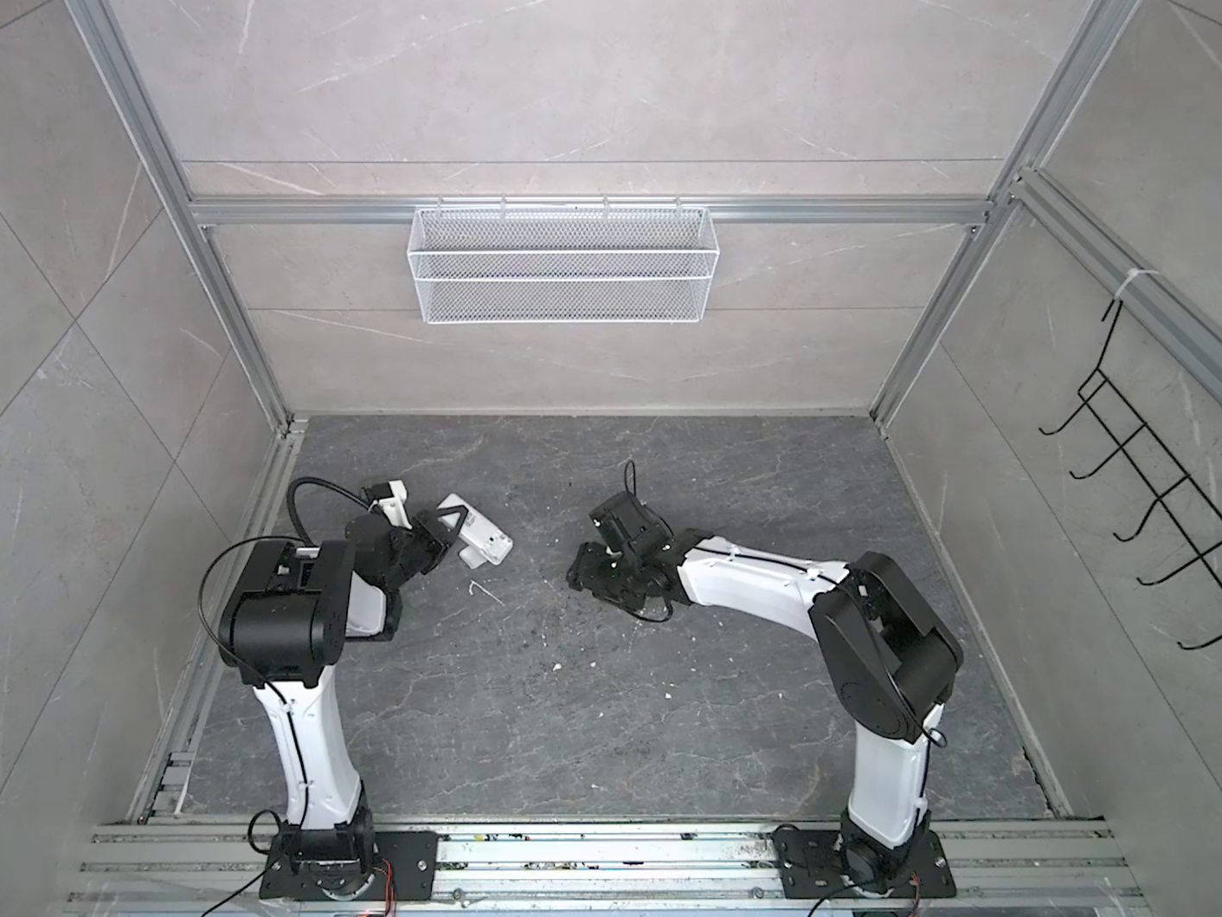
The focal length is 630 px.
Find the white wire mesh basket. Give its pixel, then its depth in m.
(640, 270), 0.902 m
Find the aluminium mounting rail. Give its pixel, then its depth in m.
(1001, 864), 0.767 m
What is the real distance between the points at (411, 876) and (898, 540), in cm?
88.4
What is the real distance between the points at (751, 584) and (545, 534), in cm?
49.4
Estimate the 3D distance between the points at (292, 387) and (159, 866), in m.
0.787
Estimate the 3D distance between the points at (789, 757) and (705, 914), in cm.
21.9
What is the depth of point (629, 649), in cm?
92.9
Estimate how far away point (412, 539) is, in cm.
90.7
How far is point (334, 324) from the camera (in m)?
1.106
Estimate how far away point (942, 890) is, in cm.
73.5
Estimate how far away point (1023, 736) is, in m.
0.902
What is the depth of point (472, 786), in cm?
81.1
